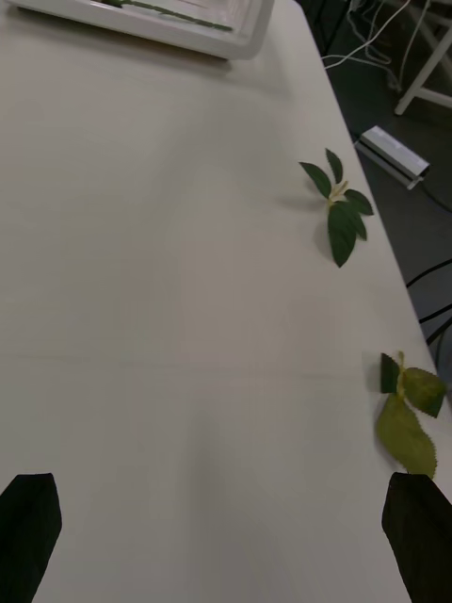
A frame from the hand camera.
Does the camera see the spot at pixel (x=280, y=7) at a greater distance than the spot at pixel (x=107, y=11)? Yes
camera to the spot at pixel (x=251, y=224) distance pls Roughly 0.382 m
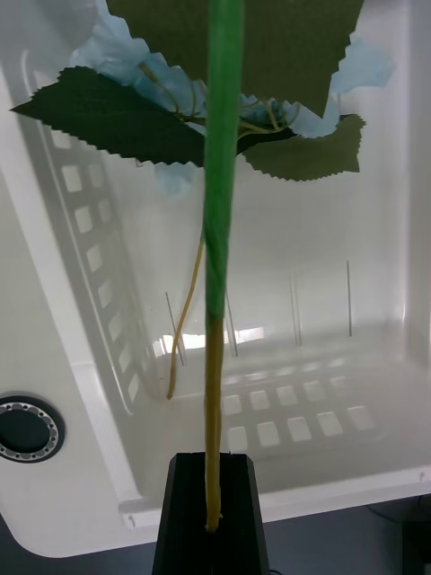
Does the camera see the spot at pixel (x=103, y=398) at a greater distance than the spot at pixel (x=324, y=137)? No
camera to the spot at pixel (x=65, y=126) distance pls Roughly 0.169 m
